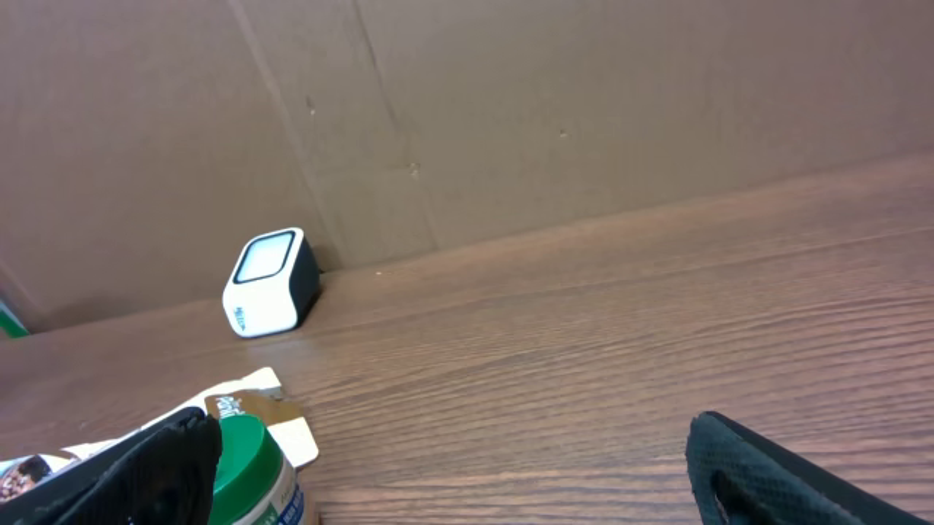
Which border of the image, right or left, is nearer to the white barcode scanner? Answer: left
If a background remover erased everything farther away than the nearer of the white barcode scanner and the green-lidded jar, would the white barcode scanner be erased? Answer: yes
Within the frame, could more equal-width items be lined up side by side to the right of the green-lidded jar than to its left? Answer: yes
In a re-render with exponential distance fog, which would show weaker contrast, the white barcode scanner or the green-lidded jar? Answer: the white barcode scanner
